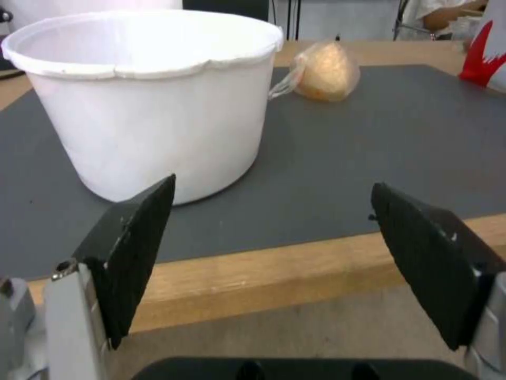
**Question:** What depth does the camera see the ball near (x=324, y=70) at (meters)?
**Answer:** ~0.371 m

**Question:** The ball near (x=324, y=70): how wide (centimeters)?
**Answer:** ~8.9 cm

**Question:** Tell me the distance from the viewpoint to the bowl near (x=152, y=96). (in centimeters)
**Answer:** ~15.4 cm

